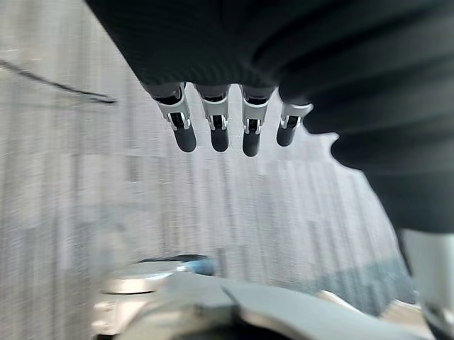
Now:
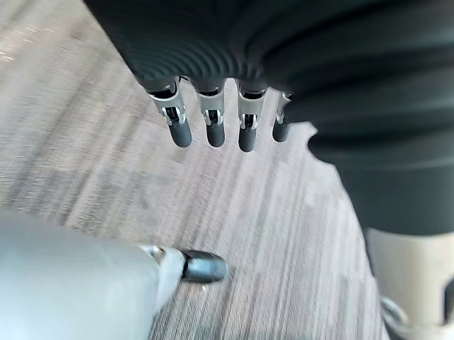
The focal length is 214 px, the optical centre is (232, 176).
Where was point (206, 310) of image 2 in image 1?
hidden
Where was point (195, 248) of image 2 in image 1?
[181, 248]
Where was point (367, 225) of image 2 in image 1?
on the gripper
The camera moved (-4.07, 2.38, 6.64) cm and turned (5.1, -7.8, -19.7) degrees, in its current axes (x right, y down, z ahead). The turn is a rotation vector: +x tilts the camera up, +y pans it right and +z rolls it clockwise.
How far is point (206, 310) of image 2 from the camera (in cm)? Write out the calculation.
In image 1: hidden, so can't triangulate
Estimated depth ≈ 50.1 cm
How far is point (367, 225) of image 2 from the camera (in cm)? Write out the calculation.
In image 1: it moves with the camera, so can't triangulate
Estimated depth ≈ 9.6 cm
